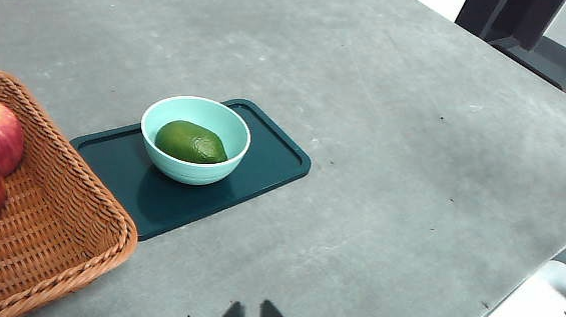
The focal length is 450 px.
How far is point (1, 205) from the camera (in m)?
0.418
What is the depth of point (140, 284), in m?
0.426
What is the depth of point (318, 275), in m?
0.477
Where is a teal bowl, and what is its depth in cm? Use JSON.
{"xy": [225, 160], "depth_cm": 52.3}
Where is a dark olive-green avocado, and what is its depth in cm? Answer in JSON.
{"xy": [191, 142], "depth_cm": 50.3}
